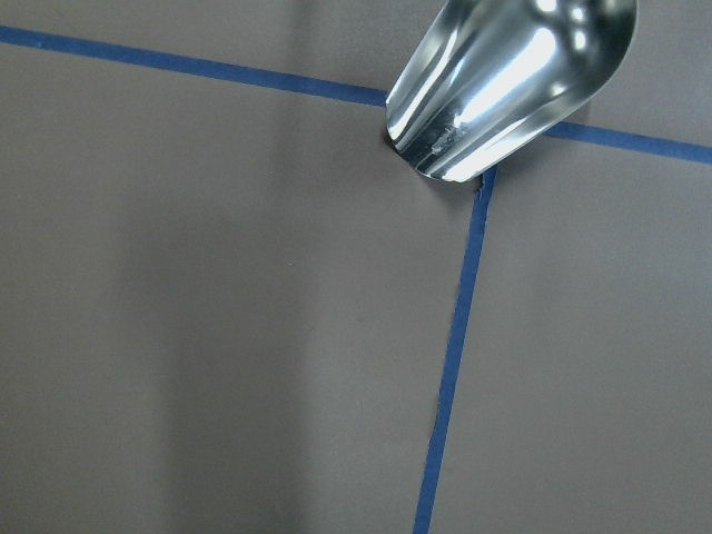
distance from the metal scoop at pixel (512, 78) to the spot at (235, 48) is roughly 0.17 m
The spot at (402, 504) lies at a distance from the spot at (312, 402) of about 0.09 m.
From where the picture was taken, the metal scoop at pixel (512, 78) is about 0.29 m away.
